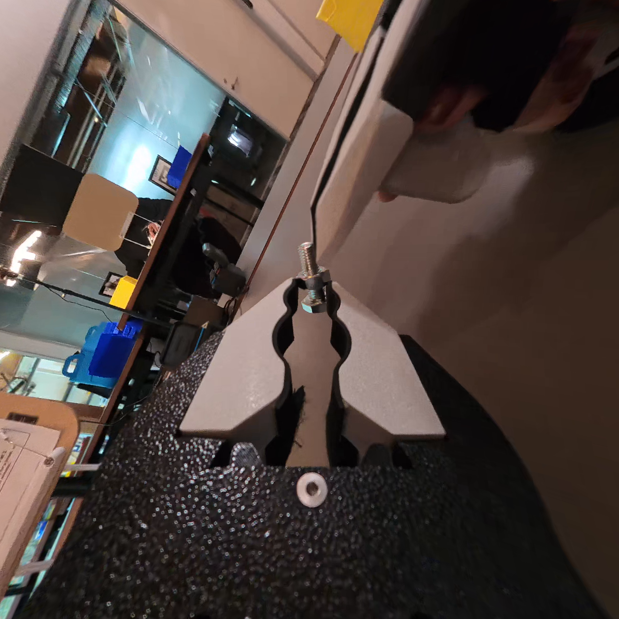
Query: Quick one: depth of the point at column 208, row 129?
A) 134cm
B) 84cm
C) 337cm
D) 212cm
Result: C)
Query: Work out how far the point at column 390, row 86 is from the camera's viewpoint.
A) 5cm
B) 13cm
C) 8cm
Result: C)
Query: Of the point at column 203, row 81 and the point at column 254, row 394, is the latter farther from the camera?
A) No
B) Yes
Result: A)
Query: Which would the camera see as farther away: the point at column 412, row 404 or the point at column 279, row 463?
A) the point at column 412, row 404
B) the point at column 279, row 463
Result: B)
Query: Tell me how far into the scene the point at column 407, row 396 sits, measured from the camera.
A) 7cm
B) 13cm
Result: A)
